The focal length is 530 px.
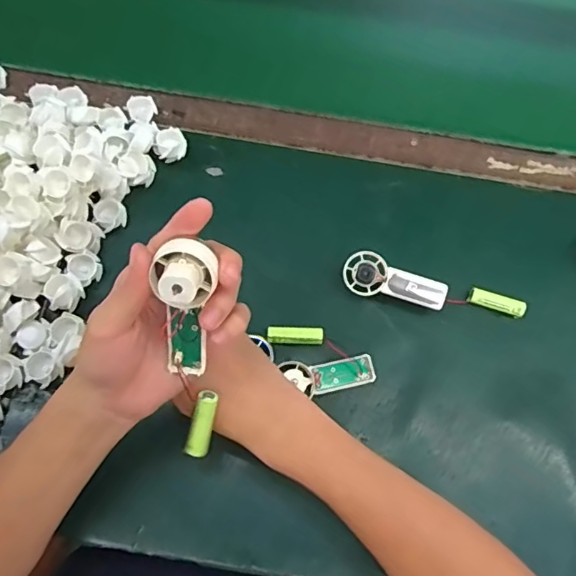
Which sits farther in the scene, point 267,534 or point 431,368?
point 431,368

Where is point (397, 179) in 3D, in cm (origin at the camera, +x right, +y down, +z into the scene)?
(11.5, -11.3, 55.5)

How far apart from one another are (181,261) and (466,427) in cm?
29.3

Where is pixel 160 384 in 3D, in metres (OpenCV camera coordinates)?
(-0.085, 0.065, 0.353)

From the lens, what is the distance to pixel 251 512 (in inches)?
16.79

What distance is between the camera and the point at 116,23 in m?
1.35

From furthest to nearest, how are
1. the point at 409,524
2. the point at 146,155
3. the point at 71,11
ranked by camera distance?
the point at 71,11, the point at 146,155, the point at 409,524

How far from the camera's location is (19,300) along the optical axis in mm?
464

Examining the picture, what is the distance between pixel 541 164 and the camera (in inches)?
22.64

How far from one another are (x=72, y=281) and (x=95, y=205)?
0.09 metres

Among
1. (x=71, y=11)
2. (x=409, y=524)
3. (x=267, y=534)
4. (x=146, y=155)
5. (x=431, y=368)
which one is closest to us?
(x=409, y=524)

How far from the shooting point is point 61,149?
0.49m

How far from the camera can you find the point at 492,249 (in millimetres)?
536

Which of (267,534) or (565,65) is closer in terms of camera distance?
(267,534)

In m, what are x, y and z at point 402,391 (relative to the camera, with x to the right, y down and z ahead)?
(0.101, 0.091, 0.466)

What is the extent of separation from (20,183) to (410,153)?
0.38 metres

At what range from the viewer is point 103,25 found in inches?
52.36

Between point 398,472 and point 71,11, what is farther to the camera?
point 71,11

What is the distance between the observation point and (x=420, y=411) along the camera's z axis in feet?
1.51

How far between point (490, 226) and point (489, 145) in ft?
0.35

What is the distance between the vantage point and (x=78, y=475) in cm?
36.9

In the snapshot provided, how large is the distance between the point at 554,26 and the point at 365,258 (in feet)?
2.68
